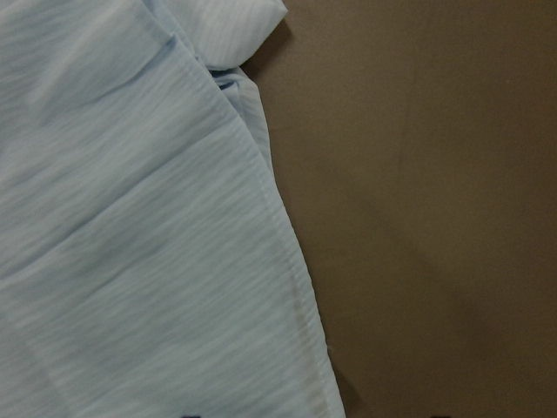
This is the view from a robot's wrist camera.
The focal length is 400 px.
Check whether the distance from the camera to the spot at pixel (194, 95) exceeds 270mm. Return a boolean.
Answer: false
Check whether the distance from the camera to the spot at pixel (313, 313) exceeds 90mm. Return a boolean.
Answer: true
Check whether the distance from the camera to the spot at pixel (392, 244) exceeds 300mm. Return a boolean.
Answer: false
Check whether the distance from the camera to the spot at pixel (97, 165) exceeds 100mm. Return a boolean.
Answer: true
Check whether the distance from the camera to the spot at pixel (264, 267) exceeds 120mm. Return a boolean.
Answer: true
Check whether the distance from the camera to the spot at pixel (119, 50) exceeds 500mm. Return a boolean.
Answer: false
